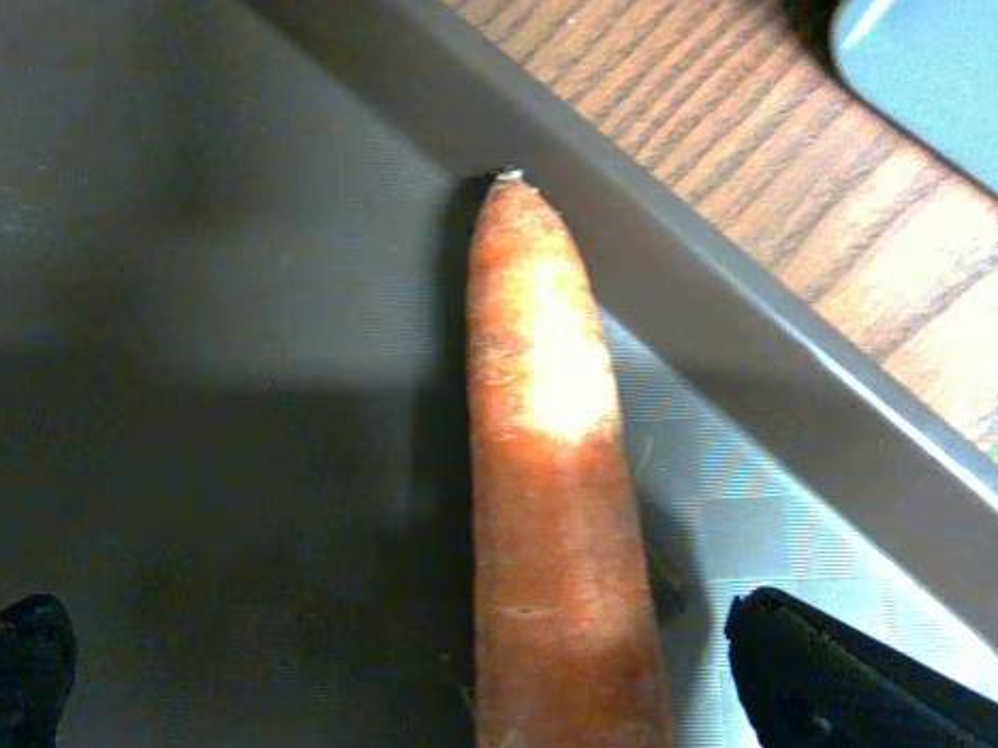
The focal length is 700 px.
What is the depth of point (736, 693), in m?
0.104
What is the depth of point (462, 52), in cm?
10.1
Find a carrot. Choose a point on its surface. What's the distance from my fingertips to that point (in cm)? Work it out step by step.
Where the fingertips would meet: pixel (394, 629), depth ≈ 9.5 cm
Carrot: pixel (571, 691), depth ≈ 7.9 cm
Forward = object depth − fingertip depth = 7.9 − 9.5 = -1.6 cm
Right of the fingertips ≈ 2.0 cm
Down from the fingertips ≈ 0.1 cm
Total distance = √(forward² + right² + down²) = √((-1.6)² + 2.0² + 0.1²) = 2.6 cm
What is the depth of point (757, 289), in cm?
9.4
